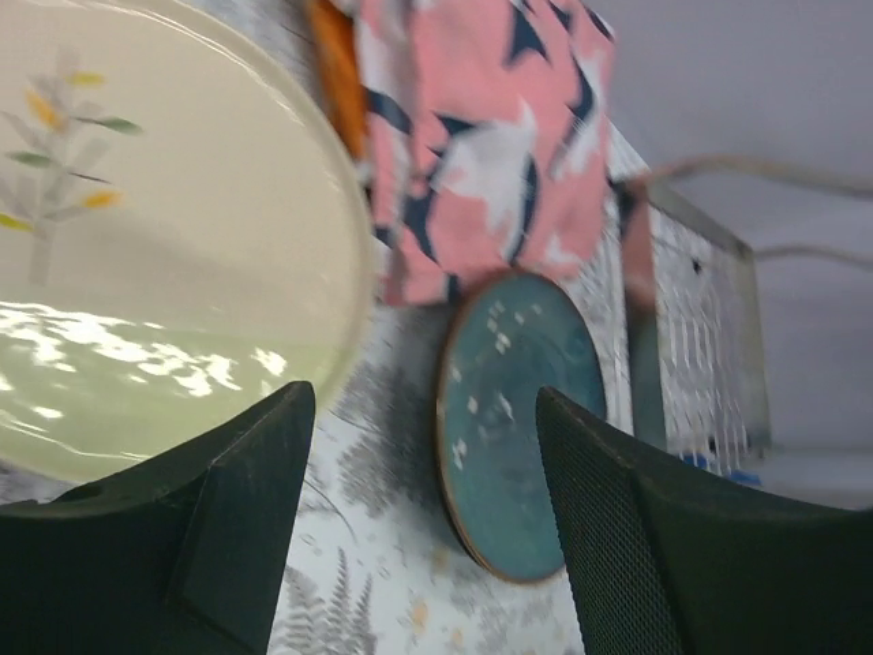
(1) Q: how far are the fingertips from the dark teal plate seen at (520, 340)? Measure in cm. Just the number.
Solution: 25.9
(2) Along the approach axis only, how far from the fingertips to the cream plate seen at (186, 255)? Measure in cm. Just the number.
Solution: 10.1
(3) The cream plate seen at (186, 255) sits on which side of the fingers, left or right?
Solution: left
